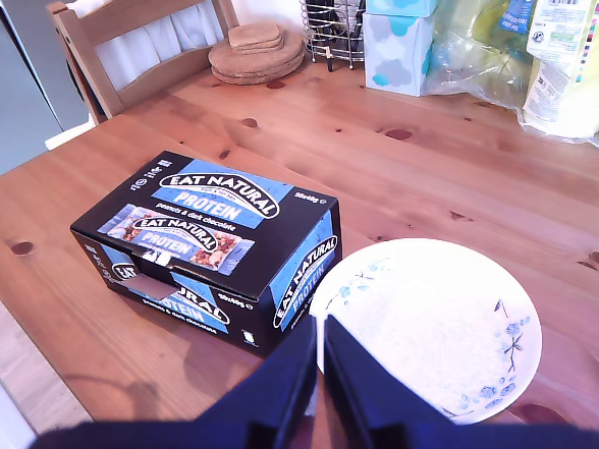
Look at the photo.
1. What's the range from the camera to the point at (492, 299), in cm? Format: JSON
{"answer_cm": 41.9}
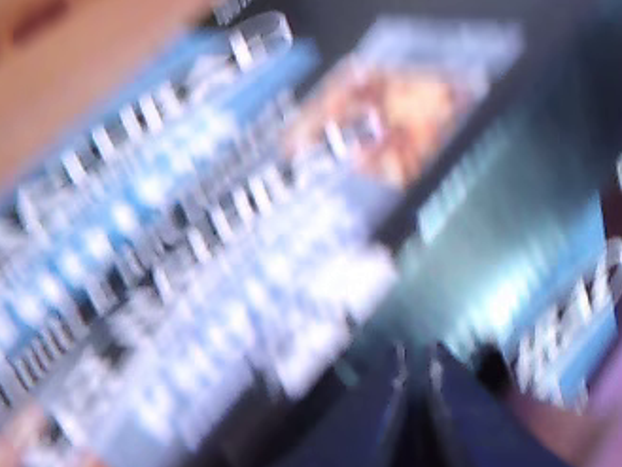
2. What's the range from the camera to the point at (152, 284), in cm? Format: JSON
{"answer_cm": 17.7}
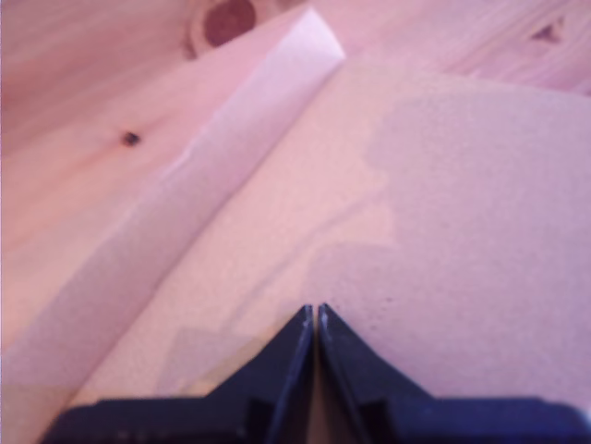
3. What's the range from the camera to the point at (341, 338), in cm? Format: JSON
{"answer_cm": 10.5}
